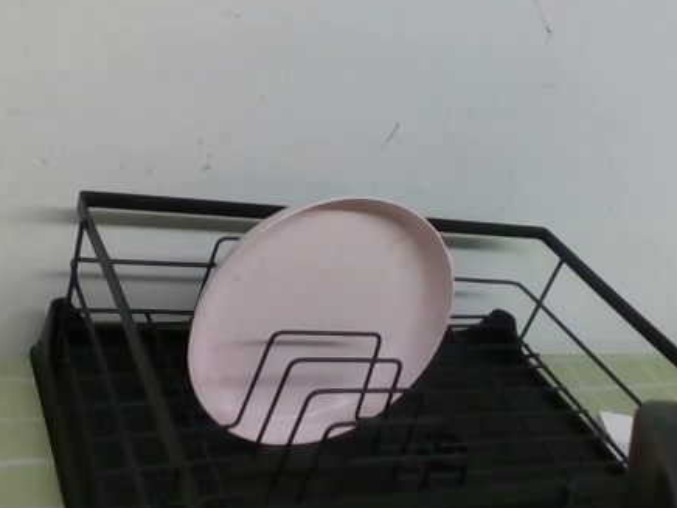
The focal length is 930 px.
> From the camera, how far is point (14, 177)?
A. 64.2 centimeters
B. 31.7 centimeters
A. 64.2 centimeters
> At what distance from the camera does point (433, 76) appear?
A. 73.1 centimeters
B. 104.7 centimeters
A. 73.1 centimeters
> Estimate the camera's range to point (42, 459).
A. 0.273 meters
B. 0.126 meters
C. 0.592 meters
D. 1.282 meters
C. 0.592 meters
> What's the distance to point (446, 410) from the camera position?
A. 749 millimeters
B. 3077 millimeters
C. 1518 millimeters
A. 749 millimeters
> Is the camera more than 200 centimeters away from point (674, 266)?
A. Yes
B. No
B. No
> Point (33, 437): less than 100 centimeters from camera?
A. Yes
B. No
A. Yes
